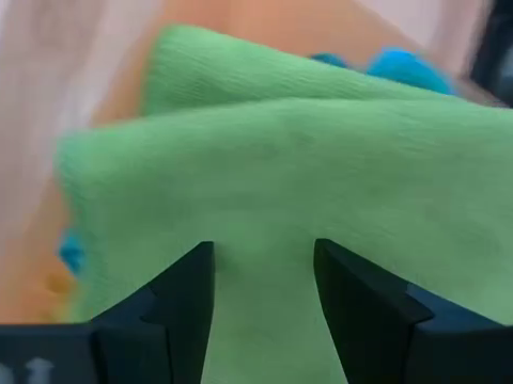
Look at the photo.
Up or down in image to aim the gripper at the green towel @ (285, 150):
Up.
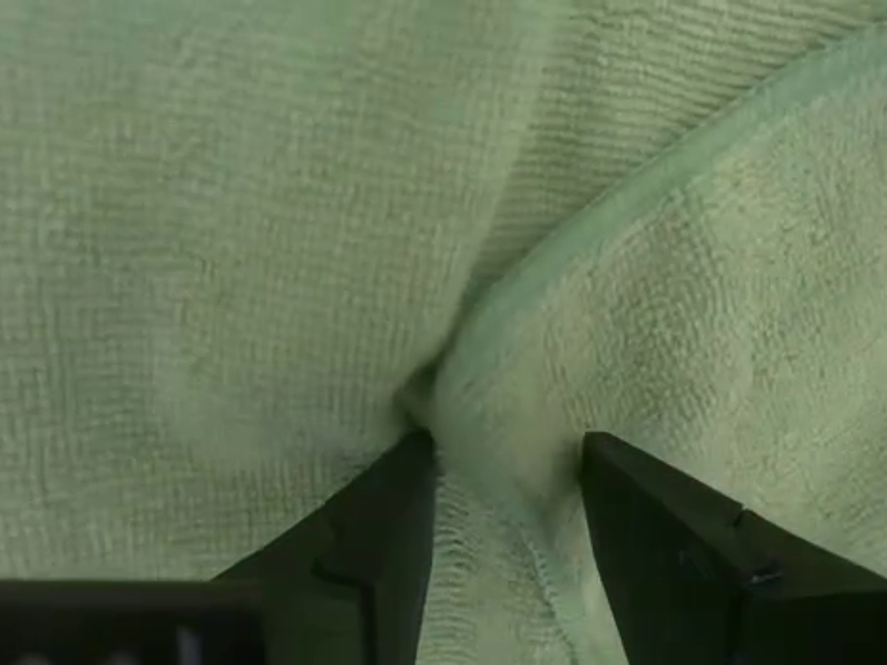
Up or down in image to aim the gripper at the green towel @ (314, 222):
Up.
